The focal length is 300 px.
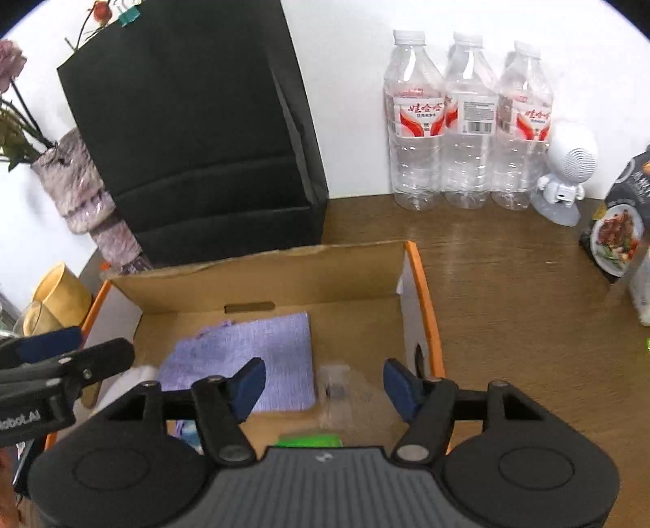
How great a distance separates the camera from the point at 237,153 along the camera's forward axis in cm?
25.7

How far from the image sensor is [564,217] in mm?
307

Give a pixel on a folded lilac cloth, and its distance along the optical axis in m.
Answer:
[285,364], 0.248 m

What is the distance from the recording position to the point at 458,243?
31.8 centimetres

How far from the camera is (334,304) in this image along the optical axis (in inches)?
11.56

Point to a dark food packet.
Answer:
[621,219]

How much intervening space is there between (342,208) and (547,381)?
32.3 centimetres

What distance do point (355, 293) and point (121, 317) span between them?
271mm

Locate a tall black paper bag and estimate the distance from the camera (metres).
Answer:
[195,134], 0.241 metres

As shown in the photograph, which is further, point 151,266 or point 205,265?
point 151,266

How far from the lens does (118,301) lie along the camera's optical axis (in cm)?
29.5

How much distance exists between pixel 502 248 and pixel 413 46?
242 millimetres

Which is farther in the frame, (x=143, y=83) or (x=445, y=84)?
(x=445, y=84)

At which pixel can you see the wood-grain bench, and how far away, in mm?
(528, 305), 251 mm

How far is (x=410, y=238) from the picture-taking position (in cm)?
33.8

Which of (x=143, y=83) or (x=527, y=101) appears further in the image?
(x=527, y=101)

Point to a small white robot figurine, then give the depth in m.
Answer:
(564, 174), 0.270 m

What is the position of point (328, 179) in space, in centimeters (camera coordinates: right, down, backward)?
(0.4, -15.7, -39.7)

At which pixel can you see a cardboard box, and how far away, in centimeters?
(260, 276), 27.3 centimeters

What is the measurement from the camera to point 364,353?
0.256 meters

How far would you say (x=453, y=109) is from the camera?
25.6 centimetres

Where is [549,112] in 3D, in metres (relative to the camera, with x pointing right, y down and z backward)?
(0.258, -0.207, -0.227)

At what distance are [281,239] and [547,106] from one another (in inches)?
14.09
